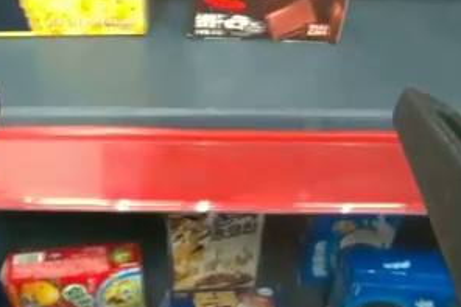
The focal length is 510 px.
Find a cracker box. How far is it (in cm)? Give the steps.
Location: (70, 285)
Edges: (7, 290), (142, 279)
Apparent span = √((142 - 7)² + (290 - 279)²) = 135 px
Physical span ≈ 15.7 cm
Depth = focal length × physical span / apparent span = 510 × 15.7 / 135 = 59.3 cm
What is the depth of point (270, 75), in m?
0.285
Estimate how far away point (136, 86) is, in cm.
27.8
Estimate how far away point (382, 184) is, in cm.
25.2
